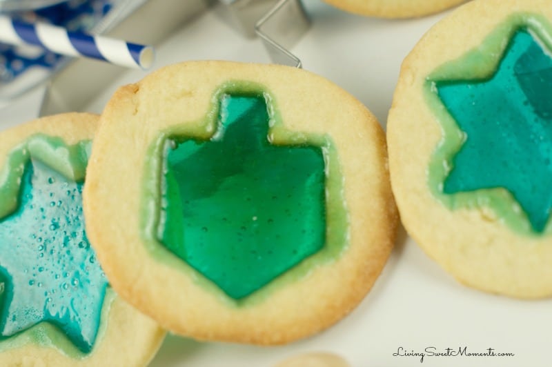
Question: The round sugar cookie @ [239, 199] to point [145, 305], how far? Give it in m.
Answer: The distance from the round sugar cookie @ [239, 199] to point [145, 305] is 0.034 m.

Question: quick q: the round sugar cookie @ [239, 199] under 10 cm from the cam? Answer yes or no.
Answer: no

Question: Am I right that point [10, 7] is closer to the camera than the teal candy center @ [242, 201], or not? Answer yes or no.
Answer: no

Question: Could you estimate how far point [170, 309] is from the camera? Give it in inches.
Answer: The depth of point [170, 309] is 8.6 in.

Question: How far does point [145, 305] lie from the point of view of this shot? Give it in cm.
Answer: From the viewpoint of this photo, point [145, 305] is 21.9 cm away.

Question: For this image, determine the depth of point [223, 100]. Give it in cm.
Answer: The camera sees point [223, 100] at a depth of 24.0 cm.

